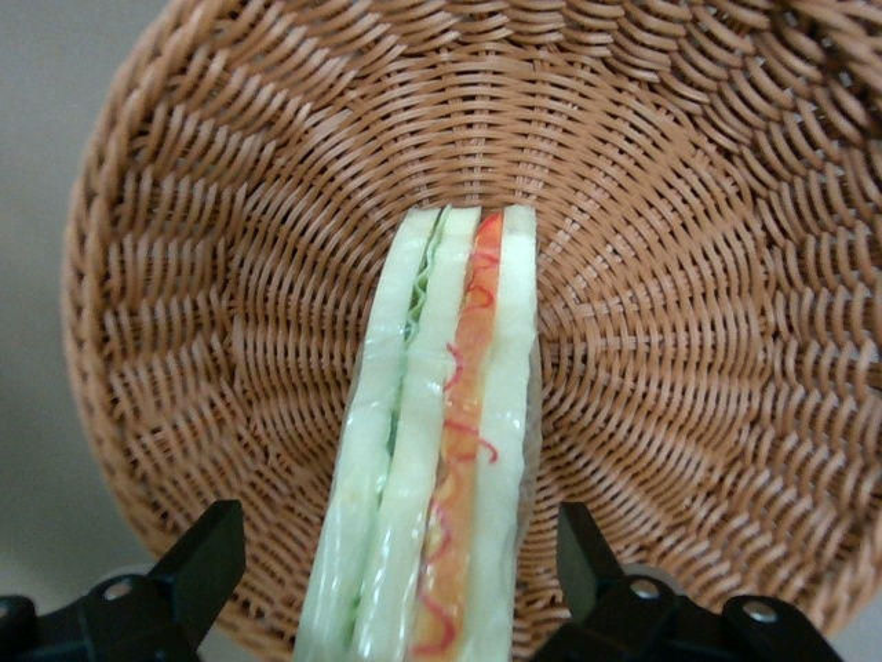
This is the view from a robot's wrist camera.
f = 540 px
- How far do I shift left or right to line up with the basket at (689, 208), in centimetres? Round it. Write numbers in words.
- Ten centimetres right.
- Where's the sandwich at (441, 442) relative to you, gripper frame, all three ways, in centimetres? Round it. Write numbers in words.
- One centimetre right / three centimetres up / two centimetres back.
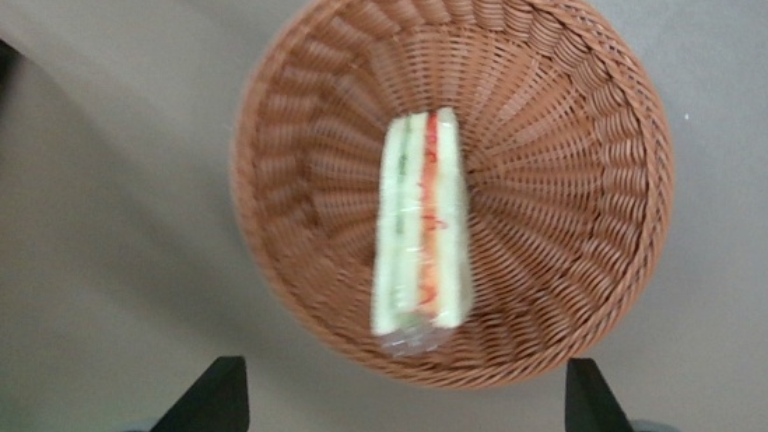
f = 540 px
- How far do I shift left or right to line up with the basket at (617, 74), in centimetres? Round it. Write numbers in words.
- Eleven centimetres right.
